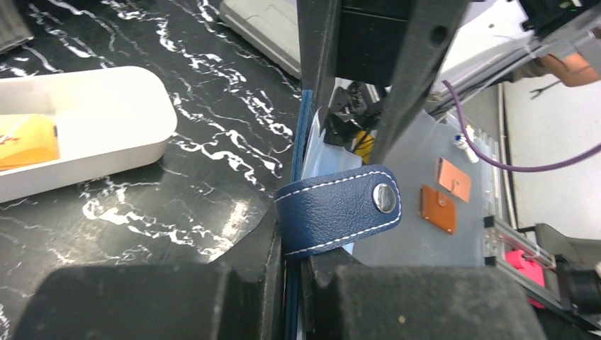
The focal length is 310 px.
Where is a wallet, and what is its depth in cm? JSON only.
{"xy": [436, 205], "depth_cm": 67.0}
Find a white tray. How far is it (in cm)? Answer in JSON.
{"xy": [109, 108], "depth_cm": 40.8}
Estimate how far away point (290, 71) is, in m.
0.594
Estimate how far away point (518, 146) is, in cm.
266.9
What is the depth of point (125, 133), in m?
0.411
